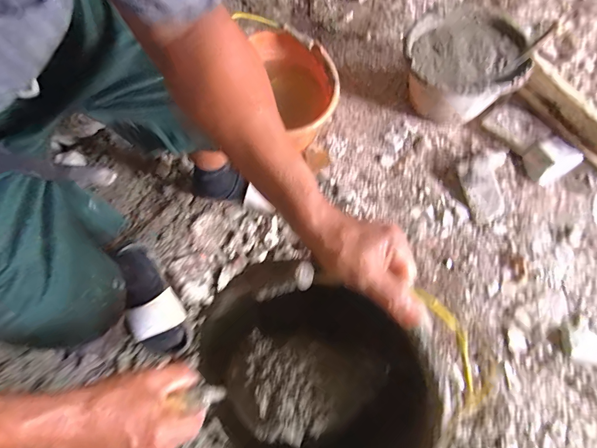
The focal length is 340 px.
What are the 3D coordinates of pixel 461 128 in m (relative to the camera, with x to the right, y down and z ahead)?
(0.442, -0.259, 0.887)

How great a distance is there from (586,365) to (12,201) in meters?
1.023

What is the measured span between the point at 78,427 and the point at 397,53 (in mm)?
1077

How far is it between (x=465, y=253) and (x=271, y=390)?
0.620 meters

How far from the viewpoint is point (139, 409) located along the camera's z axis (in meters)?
0.307

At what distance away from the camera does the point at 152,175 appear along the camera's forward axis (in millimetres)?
971

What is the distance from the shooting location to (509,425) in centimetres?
67.1

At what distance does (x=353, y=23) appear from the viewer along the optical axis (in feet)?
3.451

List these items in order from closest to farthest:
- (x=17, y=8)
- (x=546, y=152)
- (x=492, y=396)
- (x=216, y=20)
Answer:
(x=17, y=8) → (x=216, y=20) → (x=492, y=396) → (x=546, y=152)

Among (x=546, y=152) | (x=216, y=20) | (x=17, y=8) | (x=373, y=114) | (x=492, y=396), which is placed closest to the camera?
(x=17, y=8)

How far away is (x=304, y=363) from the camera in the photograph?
0.354 m

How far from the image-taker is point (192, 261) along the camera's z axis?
845 mm

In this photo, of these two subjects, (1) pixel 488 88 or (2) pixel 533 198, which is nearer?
(1) pixel 488 88

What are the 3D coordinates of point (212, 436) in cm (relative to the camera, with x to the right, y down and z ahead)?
(-16.8, 42.1, 72.1)

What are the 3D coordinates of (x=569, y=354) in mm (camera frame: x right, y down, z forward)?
(582, 279, 705)

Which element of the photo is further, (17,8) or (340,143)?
(340,143)

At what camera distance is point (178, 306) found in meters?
0.815

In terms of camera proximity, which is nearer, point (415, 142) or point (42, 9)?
point (42, 9)

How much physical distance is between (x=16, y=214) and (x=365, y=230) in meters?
0.394

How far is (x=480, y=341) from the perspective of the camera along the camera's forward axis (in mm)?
731

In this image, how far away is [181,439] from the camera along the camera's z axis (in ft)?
1.064

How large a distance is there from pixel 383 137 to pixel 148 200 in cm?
64.1

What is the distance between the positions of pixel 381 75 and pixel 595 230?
0.687 meters
